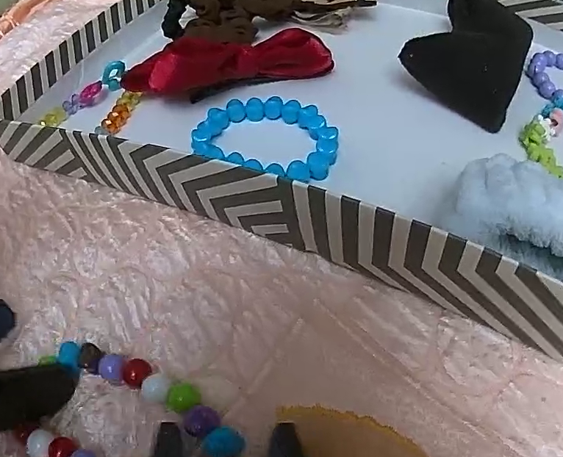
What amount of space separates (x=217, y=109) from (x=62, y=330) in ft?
0.40

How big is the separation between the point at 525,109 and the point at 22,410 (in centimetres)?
25.1

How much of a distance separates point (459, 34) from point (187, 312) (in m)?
0.18

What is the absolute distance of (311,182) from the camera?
18.0cm

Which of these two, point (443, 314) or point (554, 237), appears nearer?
point (554, 237)

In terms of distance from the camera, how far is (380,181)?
0.582 ft

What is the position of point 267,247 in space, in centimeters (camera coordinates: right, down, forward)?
(-0.5, 0.7, 16.1)

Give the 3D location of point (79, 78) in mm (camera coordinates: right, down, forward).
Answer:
(-120, -98, 252)

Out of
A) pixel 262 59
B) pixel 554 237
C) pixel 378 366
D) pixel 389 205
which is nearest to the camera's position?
pixel 554 237

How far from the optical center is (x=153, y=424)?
0.12 m

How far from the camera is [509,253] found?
0.11 meters

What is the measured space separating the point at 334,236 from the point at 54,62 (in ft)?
0.67

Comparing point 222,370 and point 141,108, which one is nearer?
point 222,370

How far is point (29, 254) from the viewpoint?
6.72 inches

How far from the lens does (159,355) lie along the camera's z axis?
0.14 meters

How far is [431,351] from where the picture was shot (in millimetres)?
130

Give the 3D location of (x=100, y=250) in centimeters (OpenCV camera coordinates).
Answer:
(-7.0, 0.7, 16.7)

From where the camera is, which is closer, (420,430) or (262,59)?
(420,430)

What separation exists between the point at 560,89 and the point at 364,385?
0.677 ft

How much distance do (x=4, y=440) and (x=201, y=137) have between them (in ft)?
0.48

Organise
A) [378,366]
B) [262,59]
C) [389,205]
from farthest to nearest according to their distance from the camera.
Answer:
[262,59] → [389,205] → [378,366]

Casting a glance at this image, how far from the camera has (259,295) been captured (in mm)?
149

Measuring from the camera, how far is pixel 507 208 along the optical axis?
11.1 cm
